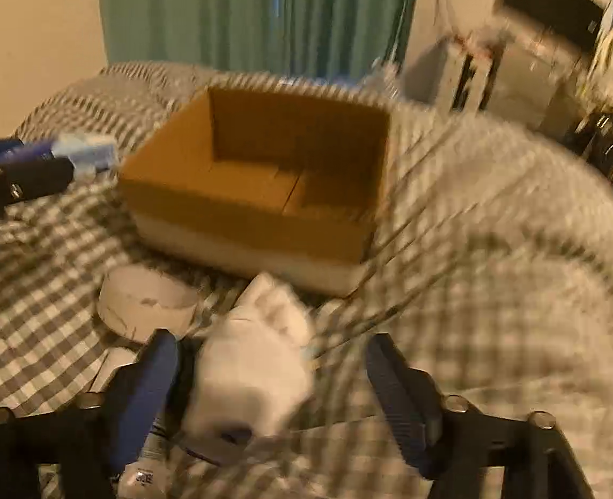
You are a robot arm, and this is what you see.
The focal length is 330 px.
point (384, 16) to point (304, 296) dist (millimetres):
2200
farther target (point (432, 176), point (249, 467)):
point (432, 176)
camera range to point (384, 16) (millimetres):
1745
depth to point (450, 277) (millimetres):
257
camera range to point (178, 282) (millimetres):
282
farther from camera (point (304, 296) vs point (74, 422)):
point (304, 296)
